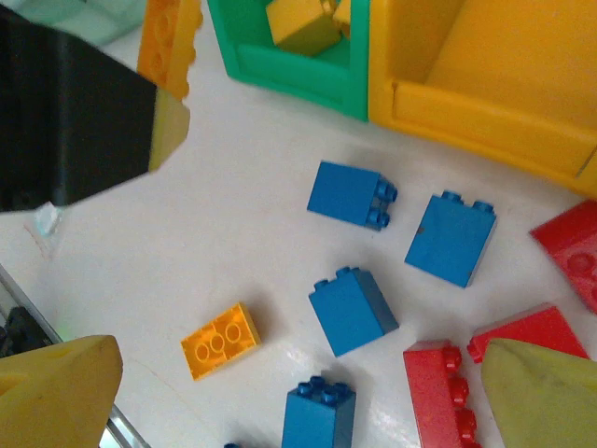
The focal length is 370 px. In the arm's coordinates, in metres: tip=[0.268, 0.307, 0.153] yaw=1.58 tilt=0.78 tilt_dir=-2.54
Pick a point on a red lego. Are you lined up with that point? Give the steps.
Red lego: at (446, 425)
Where the gripper would land if lowered vertically: (414, 315)
Offset right in the picture ~ 0.019 m
Offset up in the picture ~ -0.048 m
Picture right, in the arm's axes = (cos(yaw), sin(yaw)) = (cos(1.58), sin(1.58)) = (-0.009, 1.000)
Picture up, in the arm's axes = (-sin(yaw), cos(yaw)) = (-1.000, -0.009)
Move = offset right * picture right + offset up * picture up = 0.019 * (-0.009, 1.000) + (-0.048) * (-1.000, -0.009) = (0.048, 0.019) m
Goal = tip + move = (0.268, 0.307) + (0.048, 0.019) = (0.316, 0.326) m
Length of the move = sqrt(0.048**2 + 0.019**2) = 0.052 m
Lined up (within 0.02 m)? 0.052 >= 0.02, so no
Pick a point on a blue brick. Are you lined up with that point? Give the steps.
Blue brick: at (353, 312)
Where the gripper would land if lowered vertically: (414, 315)
Offset right in the picture ~ -0.027 m
Offset up in the picture ~ 0.002 m
Picture right, in the arm's axes = (cos(yaw), sin(yaw)) = (cos(1.58), sin(1.58)) = (-0.009, 1.000)
Picture up, in the arm's axes = (-sin(yaw), cos(yaw)) = (-1.000, -0.009)
Move = offset right * picture right + offset up * picture up = -0.027 * (-0.009, 1.000) + 0.002 * (-1.000, -0.009) = (-0.002, -0.027) m
Goal = tip + move = (0.268, 0.307) + (-0.002, -0.027) = (0.266, 0.280) m
Length of the move = sqrt((-0.002)**2 + (-0.027)**2) = 0.027 m
Lined up (within 0.02 m)? 0.027 >= 0.02, so no
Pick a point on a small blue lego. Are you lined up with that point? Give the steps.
Small blue lego: at (452, 235)
Where the gripper would land if lowered vertically: (414, 315)
Offset right in the picture ~ 0.026 m
Offset up in the picture ~ 0.042 m
Picture right, in the arm's axes = (cos(yaw), sin(yaw)) = (cos(1.58), sin(1.58)) = (-0.009, 1.000)
Picture up, in the arm's axes = (-sin(yaw), cos(yaw)) = (-1.000, -0.009)
Move = offset right * picture right + offset up * picture up = 0.026 * (-0.009, 1.000) + 0.042 * (-1.000, -0.009) = (-0.042, 0.026) m
Goal = tip + move = (0.268, 0.307) + (-0.042, 0.026) = (0.226, 0.333) m
Length of the move = sqrt((-0.042)**2 + 0.026**2) = 0.049 m
Lined up (within 0.02 m)? 0.049 >= 0.02, so no
